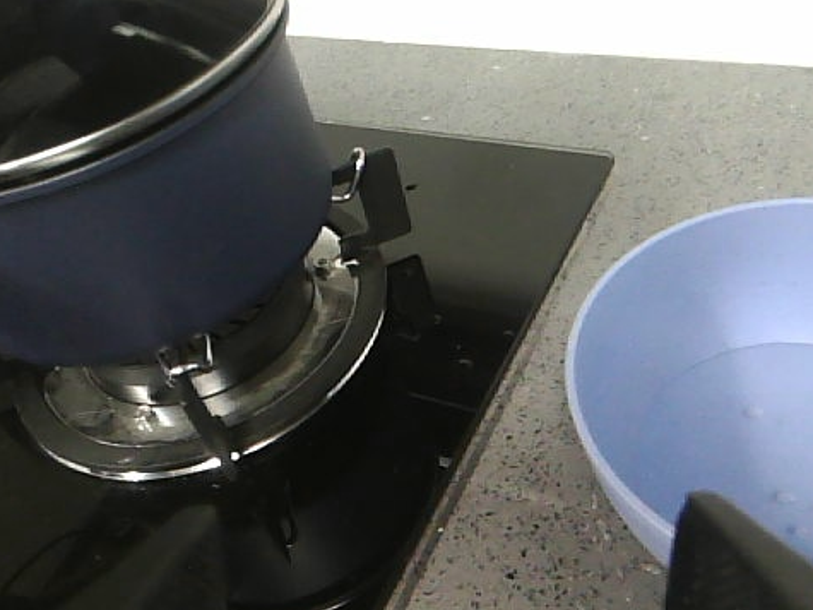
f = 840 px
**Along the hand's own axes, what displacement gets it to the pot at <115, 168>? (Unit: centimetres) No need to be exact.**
left: 10 centimetres / up: 3 centimetres / forward: 16 centimetres

